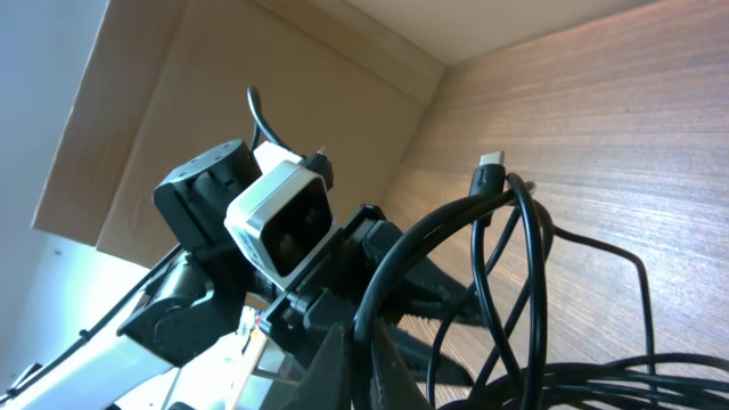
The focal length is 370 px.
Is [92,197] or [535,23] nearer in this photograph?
[535,23]

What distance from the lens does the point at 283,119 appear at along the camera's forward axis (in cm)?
87.6

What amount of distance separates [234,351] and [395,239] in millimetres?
2448

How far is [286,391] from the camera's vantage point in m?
2.579

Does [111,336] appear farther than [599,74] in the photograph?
No

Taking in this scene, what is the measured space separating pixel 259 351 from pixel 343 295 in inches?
81.10

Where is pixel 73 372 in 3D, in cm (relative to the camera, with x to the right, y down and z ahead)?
(-22.1, 13.0, 28.1)

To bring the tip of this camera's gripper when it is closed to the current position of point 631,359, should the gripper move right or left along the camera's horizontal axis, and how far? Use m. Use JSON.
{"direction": "right", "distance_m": 0.229}

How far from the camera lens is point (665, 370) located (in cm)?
28.8

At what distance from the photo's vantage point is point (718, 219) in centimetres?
29.6

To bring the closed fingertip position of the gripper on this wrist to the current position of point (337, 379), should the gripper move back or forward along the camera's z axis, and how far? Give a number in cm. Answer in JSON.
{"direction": "back", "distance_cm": 3.1}

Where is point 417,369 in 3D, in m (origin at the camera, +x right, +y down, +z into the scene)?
(0.025, 0.074, 0.164)

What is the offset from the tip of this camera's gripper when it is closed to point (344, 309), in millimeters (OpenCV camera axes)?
(-8, 17, 87)

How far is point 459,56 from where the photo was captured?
855 mm

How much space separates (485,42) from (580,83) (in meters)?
0.300

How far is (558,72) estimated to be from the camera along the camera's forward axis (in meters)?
0.546

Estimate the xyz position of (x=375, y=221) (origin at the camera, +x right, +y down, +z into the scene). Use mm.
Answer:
(9, 10, 222)

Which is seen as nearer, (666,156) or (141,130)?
(666,156)

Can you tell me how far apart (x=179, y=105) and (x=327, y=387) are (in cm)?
89.4

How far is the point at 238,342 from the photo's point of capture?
7.573 ft

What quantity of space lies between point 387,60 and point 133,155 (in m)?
0.629

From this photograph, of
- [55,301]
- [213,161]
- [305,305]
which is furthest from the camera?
[55,301]

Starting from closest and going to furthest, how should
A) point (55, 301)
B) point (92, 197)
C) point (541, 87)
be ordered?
point (541, 87) → point (92, 197) → point (55, 301)

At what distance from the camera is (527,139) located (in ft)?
1.794

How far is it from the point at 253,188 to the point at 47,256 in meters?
2.186

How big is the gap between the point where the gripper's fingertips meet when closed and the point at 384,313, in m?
0.143

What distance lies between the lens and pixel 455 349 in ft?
1.678
